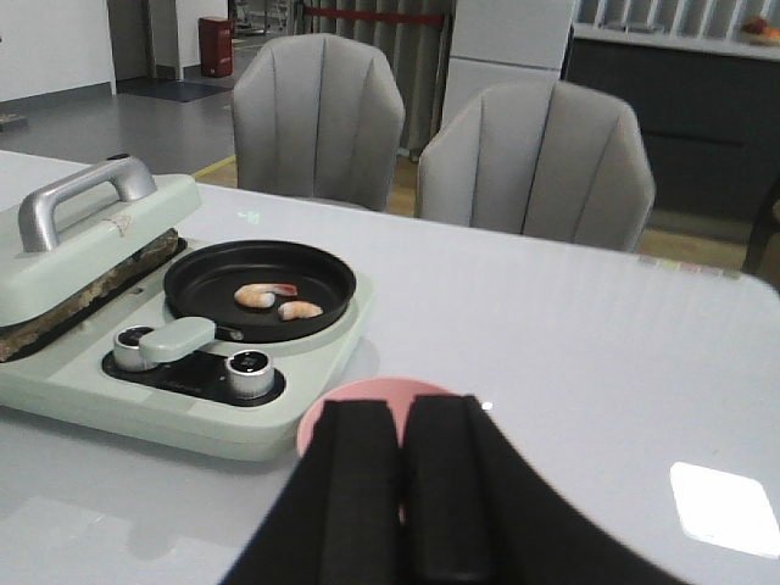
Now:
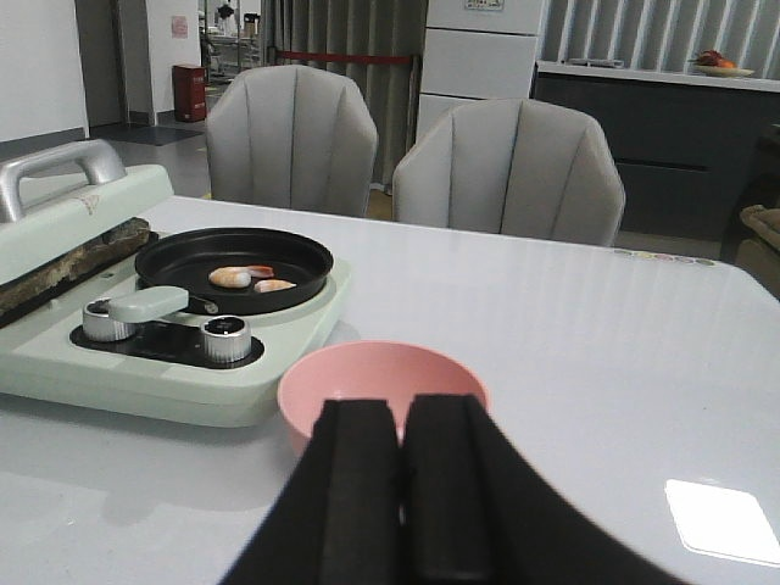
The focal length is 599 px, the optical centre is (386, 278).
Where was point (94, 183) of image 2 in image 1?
[125, 200]
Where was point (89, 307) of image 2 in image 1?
[120, 337]
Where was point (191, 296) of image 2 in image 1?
[218, 327]
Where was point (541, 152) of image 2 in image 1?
[571, 141]
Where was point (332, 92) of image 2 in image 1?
[359, 64]
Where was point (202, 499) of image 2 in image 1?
[225, 532]
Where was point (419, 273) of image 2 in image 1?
[441, 280]
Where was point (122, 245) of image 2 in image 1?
[151, 257]
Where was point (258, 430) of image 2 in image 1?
[278, 463]
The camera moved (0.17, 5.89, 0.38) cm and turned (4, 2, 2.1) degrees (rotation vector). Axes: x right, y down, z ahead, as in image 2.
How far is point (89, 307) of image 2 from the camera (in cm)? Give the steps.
Same point in image 1: (120, 337)
Lens distortion: small
Corrected for the turn = (120, 337) rotated by (-4, -2, -2.1) degrees = (95, 391)
Parallax in y = 391 - 307 = 84 px
Pixels from centre = 391 - 278 = 113 px
Depth = (focal length × move down - pixels from centre × move ahead) / parallax = (599 × 5.89 - 113 × 0.38) / 84 = (3528.11 - 42.94) / 84 = 3485.17 / 84 = 41.5 cm
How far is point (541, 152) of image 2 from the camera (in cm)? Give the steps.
Same point in image 1: (571, 141)
Lens distortion: small
Corrected for the turn = (571, 141) rotated by (-4, -2, -2.1) degrees = (542, 179)
Parallax in y = 179 - 152 = 27 px
Pixels from centre = 179 - 278 = -99 px
Depth = (focal length × move down - pixels from centre × move ahead) / parallax = (599 × 5.89 - (-99) × 0.38) / 27 = (3528.11 - (-37.62)) / 27 = 3565.73 / 27 = 132.1 cm
